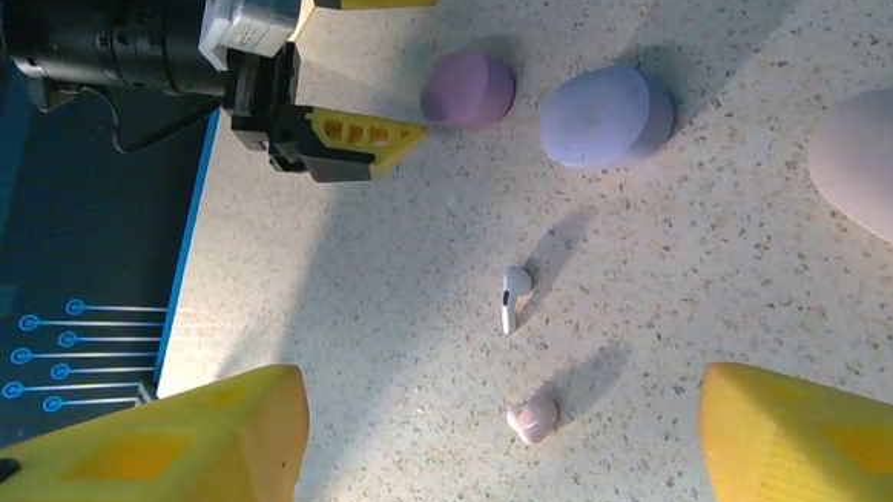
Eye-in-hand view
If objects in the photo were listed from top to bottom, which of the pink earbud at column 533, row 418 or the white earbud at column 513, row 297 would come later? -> the pink earbud
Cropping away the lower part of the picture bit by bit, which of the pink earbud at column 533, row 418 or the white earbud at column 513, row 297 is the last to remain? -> the white earbud
